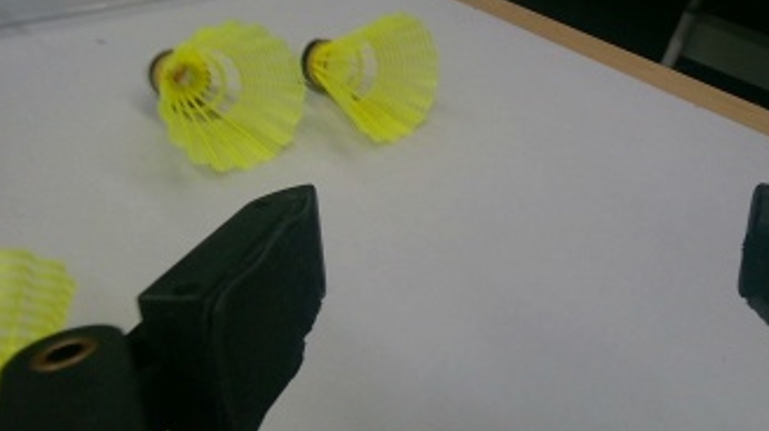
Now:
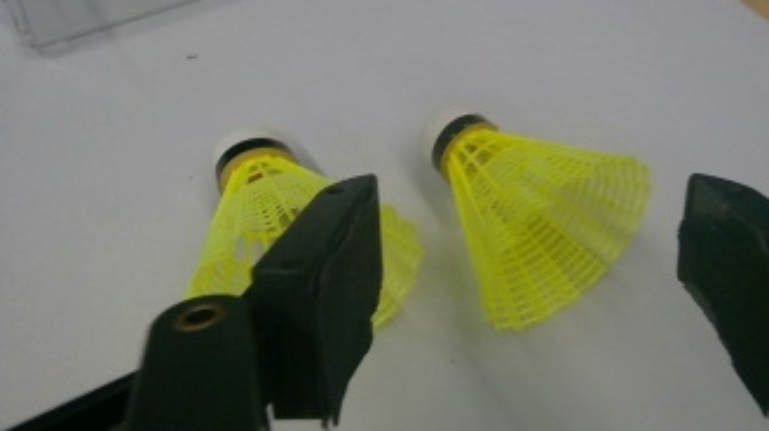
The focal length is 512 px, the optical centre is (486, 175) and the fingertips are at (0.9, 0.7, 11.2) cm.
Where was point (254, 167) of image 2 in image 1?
[175, 66]
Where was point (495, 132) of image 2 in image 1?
[332, 42]
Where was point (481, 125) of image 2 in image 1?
[329, 45]
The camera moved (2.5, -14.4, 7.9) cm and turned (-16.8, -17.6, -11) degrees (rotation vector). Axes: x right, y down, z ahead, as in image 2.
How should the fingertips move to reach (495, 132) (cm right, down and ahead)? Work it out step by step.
Match in image 1: (332, 42)
Lens distortion: small
Without the rotation = (332, 42) rotated by (16.8, 17.6, 11) degrees = (530, -143)
Shift in y = -143 − 132 = -275 px
Pixels from centre = -143 − 175 = -318 px
Depth = (focal length × move down − pixels from centre × move ahead) ÷ shift = (512 × (-14.4) − (-318) × 7.9) ÷ (-275) = (-7372.8 − (-2512.2)) ÷ (-275) = -4860.6 ÷ (-275) = 17.7 cm
Right of the camera = (x − centre x) × depth ÷ focal length = (495 − 486) × 17.7 ÷ 512 = 0.3 cm
Down from the camera = (y − centre y) × depth ÷ focal length = (132 − 175) × 17.7 ÷ 512 = -1.5 cm
From the fingertips = (right, down, depth) − fingertips = (0.3, -1.5, 17.7) − (0.9, 0.7, 11.2) = (-0.6, -2.2, 6.5) cm
Between the fingers? no
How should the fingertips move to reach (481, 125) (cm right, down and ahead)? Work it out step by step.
Match in image 1: (329, 45)
Lens distortion: small
Without the rotation = (329, 45) rotated by (16.8, 17.6, 11) degrees = (527, -140)
Shift in y = -140 − 125 = -265 px
Pixels from centre = -140 − 175 = -315 px
Depth = (focal length × move down − pixels from centre × move ahead) ÷ shift = (512 × (-14.4) − (-315) × 7.9) ÷ (-265) = (-7372.8 − (-2488.5)) ÷ (-265) = -4884.3 ÷ (-265) = 18.4 cm
Right of the camera = (x − centre x) × depth ÷ focal length = (481 − 486) × 18.4 ÷ 512 = -0.2 cm
Down from the camera = (y − centre y) × depth ÷ focal length = (125 − 175) × 18.4 ÷ 512 = -1.8 cm
From the fingertips = (right, down, depth) − fingertips = (-0.2, -1.8, 18.4) − (0.9, 0.7, 11.2) = (-1.1, -2.5, 7.2) cm
Between the fingers? no
